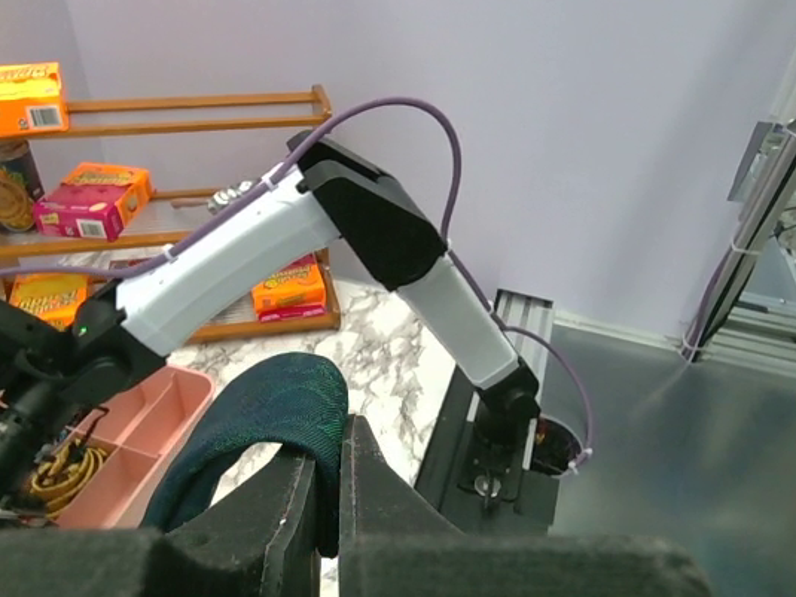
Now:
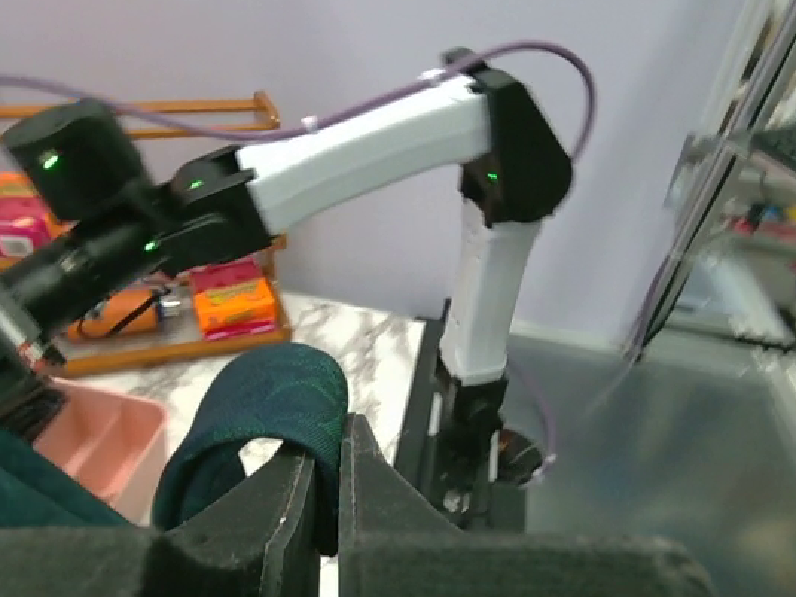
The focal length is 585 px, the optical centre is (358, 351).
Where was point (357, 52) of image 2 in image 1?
[412, 44]
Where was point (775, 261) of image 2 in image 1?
out of view
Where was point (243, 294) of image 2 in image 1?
[295, 278]
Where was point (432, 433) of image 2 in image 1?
[470, 419]
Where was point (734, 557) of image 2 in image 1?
[781, 565]
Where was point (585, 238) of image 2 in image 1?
[643, 231]
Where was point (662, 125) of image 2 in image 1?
[728, 112]
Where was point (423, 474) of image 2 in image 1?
[456, 458]
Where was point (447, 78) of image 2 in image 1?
moved
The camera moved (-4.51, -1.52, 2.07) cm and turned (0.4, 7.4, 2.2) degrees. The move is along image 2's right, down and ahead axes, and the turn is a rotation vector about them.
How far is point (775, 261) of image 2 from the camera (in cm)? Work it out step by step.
Match in image 1: out of view, so can't triangulate
Estimated depth: about 119.6 cm
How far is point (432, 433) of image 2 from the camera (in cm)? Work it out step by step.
Match in image 1: (470, 419)
Lens distortion: small
With the camera's turn undone = (470, 419) rotated by (-0.4, -7.4, -2.2) degrees = (396, 419)
Shift in x = 396 - 432 = -36 px
Pixels from centre = 396 - 358 = 38 px
Depth = (focal length * move right - pixels from centre * move ahead) / shift = (585 * (-4.51) - 38 * 2.07) / (-36) = (-2638.35 - 78.66) / (-36) = -2717.01 / (-36) = 75.5 cm
